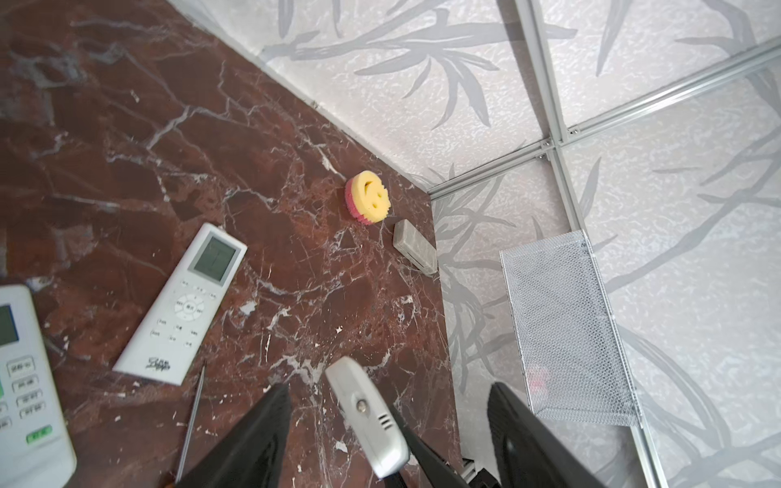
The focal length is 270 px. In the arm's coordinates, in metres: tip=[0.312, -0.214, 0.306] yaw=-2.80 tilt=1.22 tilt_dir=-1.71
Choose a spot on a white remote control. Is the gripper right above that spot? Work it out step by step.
White remote control: at (158, 354)
Where the gripper would land: (134, 407)
Gap right in the image ≈ 0.000 m
Gap up in the image ≈ 0.040 m
Image right, in the arm's axes = (cos(yaw), sin(yaw)) = (cos(-2.80), sin(-2.80)) = (-0.942, -0.335)
Image up, in the arm's axes = (-sin(yaw), cos(yaw)) = (0.335, -0.942)
Move = gap right · image right + gap up · image up = 0.000 · (-0.942, -0.335) + 0.040 · (0.335, -0.942) = (0.013, -0.038) m
New position = tip + move = (0.312, -0.214) + (0.013, -0.038) = (0.325, -0.252) m
Length of the move = √(0.013² + (-0.038)²) = 0.040 m
Lined up (within 0.02 m)? 0.040 ≥ 0.02, so no
